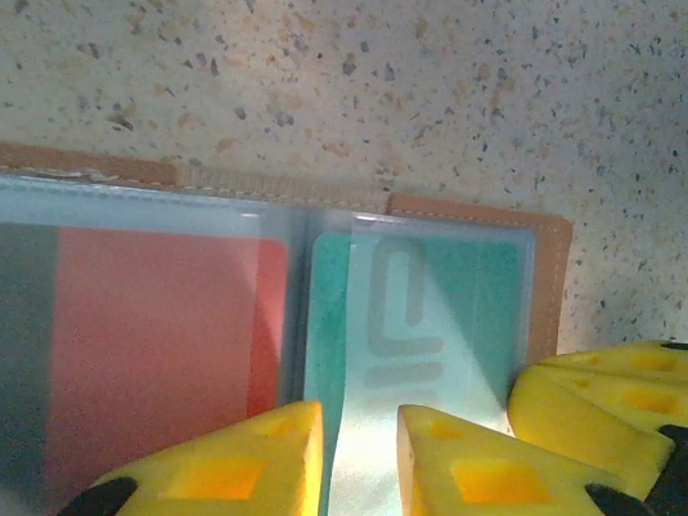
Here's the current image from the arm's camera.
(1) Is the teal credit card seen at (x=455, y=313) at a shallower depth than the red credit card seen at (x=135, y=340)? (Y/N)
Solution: N
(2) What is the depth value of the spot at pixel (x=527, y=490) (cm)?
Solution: 6.7 cm
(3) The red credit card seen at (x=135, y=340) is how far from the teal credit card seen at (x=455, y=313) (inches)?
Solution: 2.6 in
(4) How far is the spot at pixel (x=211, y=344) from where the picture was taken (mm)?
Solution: 86 mm
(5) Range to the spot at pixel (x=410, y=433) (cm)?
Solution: 7.8 cm
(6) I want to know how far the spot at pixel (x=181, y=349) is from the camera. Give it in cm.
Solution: 8.4 cm
